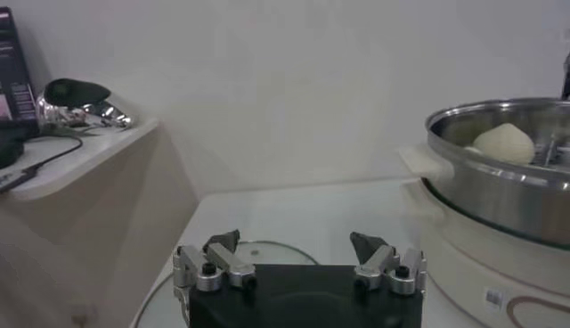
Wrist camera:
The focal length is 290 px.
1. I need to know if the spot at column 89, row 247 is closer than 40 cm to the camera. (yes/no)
no
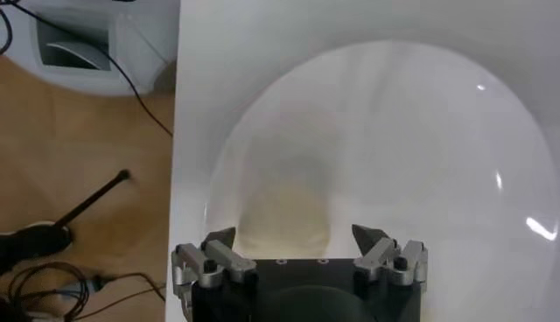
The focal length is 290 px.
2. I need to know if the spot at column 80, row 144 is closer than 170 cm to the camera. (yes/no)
yes
